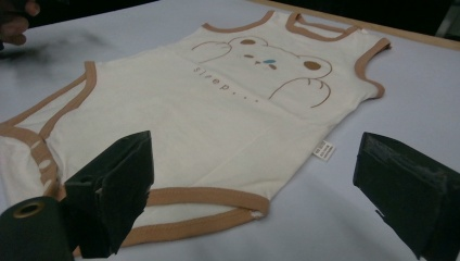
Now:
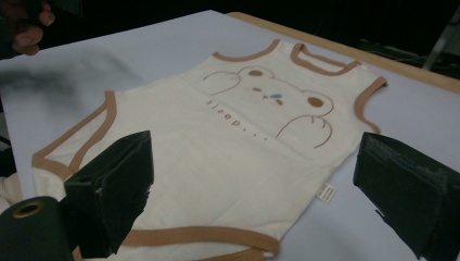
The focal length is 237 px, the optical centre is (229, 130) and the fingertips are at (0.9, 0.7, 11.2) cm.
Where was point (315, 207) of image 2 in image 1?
[311, 164]
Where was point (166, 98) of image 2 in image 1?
[150, 67]
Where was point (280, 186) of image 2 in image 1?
[272, 145]
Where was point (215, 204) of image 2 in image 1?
[197, 165]
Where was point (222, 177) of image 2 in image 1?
[207, 139]
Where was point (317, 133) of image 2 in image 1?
[314, 93]
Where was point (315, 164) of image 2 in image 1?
[311, 122]
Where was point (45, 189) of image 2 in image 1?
[8, 156]
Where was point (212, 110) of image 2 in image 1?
[199, 76]
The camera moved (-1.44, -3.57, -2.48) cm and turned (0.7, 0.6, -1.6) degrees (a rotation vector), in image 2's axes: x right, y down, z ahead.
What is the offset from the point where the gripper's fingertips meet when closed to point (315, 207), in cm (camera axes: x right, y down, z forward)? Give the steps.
Same point in image 1: (311, 164)
Lens distortion: small
Without the rotation = (311, 164) rotated by (-0.7, -0.6, 1.6) degrees = (307, 169)
Shift in y = 169 − 207 = -38 px
Pixels from centre = 169 − 130 = 39 px
Depth = (focal length × move down − pixels from centre × move ahead) / shift = (237 × (-3.57) − 39 × (-2.48)) / (-38) = (-846.09 − (-96.72)) / (-38) = -749.37 / (-38) = 19.7 cm
Right of the camera = (x − centre x) × depth / focal length = (315 − 229) × 19.7 / 237 = 7.1 cm
Down from the camera = (y − centre y) × depth / focal length = (207 − 130) × 19.7 / 237 = 6.4 cm
Offset = (right, down, depth) − fingertips = (7.1, 6.4, 19.7) − (0.9, 0.7, 11.2) = (6.2, 5.7, 8.5) cm
Between the fingers? no
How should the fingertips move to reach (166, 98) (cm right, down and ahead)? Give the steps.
Same point in image 1: (150, 67)
Lens distortion: small
Without the rotation = (150, 67) rotated by (-0.7, -0.6, 1.6) degrees = (149, 68)
Shift in y = 68 − 98 = -30 px
Pixels from centre = 68 − 130 = -62 px
Depth = (focal length × move down − pixels from centre × move ahead) / shift = (237 × (-3.57) − (-62) × (-2.48)) / (-30) = (-846.09 − 153.76) / (-30) = -999.85 / (-30) = 33.3 cm
Right of the camera = (x − centre x) × depth / focal length = (166 − 229) × 33.3 / 237 = -8.9 cm
Down from the camera = (y − centre y) × depth / focal length = (98 − 130) × 33.3 / 237 = -4.5 cm
Offset = (right, down, depth) − fingertips = (-8.9, -4.5, 33.3) − (0.9, 0.7, 11.2) = (-9.8, -5.2, 22.1) cm
Between the fingers? no
